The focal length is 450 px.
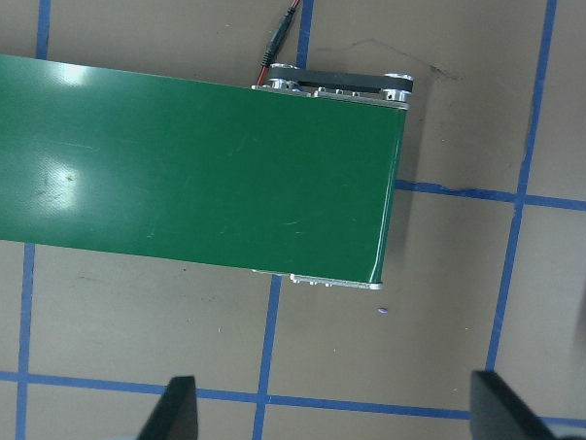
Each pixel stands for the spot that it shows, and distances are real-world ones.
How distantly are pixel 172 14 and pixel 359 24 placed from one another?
6.95 inches

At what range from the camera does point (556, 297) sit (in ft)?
1.56

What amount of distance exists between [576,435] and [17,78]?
0.66m

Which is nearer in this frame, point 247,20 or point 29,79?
point 29,79

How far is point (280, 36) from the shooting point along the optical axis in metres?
0.42

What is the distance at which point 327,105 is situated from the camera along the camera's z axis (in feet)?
1.21

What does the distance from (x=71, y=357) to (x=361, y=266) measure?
311 mm

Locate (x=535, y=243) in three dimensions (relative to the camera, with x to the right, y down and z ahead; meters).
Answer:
(0.253, 0.024, 0.465)

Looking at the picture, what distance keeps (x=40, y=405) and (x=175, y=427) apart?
436mm

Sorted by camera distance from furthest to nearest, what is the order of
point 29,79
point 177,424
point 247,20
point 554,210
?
point 554,210
point 247,20
point 29,79
point 177,424

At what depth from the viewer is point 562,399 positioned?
49.1 cm

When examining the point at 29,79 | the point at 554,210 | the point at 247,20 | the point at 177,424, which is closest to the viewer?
the point at 177,424

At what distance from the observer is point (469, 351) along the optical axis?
47.8 centimetres

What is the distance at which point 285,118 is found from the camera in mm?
371

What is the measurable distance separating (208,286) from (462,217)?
0.27 meters

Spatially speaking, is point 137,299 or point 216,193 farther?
point 137,299

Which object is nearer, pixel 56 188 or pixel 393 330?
pixel 56 188

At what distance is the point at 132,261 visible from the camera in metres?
0.45

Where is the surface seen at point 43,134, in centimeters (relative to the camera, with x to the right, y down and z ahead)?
(-20.3, -7.0, 36.7)

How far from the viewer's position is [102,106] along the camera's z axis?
1.201 feet

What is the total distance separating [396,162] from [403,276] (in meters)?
0.14

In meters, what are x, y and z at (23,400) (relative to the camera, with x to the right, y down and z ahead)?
(-0.277, 0.186, 0.465)

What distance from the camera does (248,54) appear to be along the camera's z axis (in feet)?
1.40
